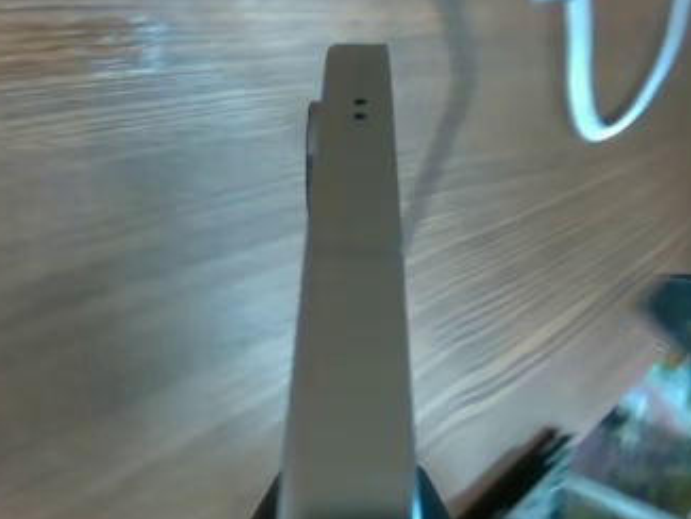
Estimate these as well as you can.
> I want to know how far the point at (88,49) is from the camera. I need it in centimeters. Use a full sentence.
Along the camera's viewing axis, the point at (88,49) is 21 centimeters out.
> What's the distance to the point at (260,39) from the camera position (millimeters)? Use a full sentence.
The distance between the lens and the point at (260,39) is 262 millimeters.
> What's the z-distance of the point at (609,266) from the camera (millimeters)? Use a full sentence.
The point at (609,266) is at a depth of 612 millimeters.
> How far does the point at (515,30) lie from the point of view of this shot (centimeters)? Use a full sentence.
In camera coordinates, the point at (515,30) has a depth of 40 centimeters.
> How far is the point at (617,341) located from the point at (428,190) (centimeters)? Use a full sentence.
Measured point to point, the point at (617,341) and the point at (428,190) are 40 centimeters apart.
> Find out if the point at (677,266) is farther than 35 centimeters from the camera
Yes.
